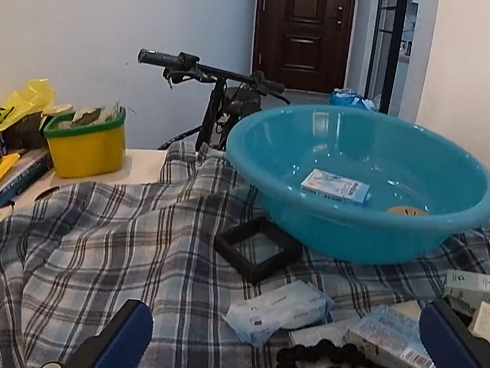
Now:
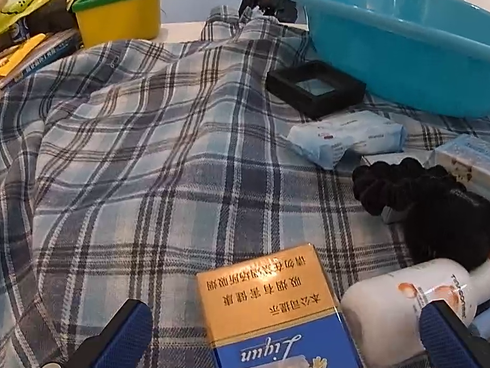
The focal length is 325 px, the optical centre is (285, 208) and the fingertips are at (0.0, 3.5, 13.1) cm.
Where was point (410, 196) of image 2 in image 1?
out of view
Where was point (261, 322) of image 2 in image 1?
out of view
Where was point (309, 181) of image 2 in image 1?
[244, 355]
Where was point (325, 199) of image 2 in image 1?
out of view
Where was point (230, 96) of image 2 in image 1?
[180, 270]
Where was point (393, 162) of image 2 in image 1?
[311, 343]
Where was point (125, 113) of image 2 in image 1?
[92, 268]
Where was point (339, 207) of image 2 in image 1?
out of view
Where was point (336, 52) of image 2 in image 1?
[276, 214]
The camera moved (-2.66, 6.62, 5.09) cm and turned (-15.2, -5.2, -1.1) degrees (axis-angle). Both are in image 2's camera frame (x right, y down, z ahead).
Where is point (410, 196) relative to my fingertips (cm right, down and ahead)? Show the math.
Same point in image 1: out of view, so can't triangulate
Depth ≈ 15.3 cm
Right of the camera ≈ 6.2 cm
Down from the camera ≈ -0.6 cm
From the fingertips = (right, down, depth) - fingertips = (6.2, -0.6, 15.3) - (0.0, 3.5, 13.1) = (6.2, -4.1, 2.2) cm
Would closing now pinch that exact spot? no
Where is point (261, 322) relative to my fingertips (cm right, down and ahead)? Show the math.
Same point in image 1: out of view, so can't triangulate
Depth ≈ 11.8 cm
Right of the camera ≈ -0.9 cm
Down from the camera ≈ 4.3 cm
From the fingertips = (right, down, depth) - fingertips = (-0.9, 4.3, 11.8) - (0.0, 3.5, 13.1) = (-0.9, 0.8, -1.3) cm
Would closing now pinch that exact spot? yes
